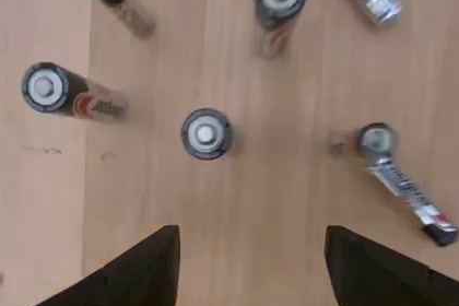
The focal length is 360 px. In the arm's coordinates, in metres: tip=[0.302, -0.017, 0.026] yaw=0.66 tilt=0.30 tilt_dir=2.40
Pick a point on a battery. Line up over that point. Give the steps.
Battery: pixel (59, 93)
Where the gripper would land: (258, 220)
Offset right in the picture ≈ -0.057 m
Offset up in the picture ≈ 0.044 m
Picture right, in the arm's axes = (cos(yaw), sin(yaw)) = (cos(0.66), sin(0.66)) = (0.790, 0.613)
Picture up, in the arm's axes = (-sin(yaw), cos(yaw)) = (-0.613, 0.790)
Move = offset right · picture right + offset up · picture up = -0.057 · (0.790, 0.613) + 0.044 · (-0.613, 0.790) = (-0.072, 0.000) m
New position = tip + move = (0.302, -0.017) + (-0.072, 0.000) = (0.230, -0.017) m
Distance to move = √((-0.072)² + 0.000²) = 0.072 m
Lined up before moving (within 0.02 m)? 0.072 ≥ 0.02, so no
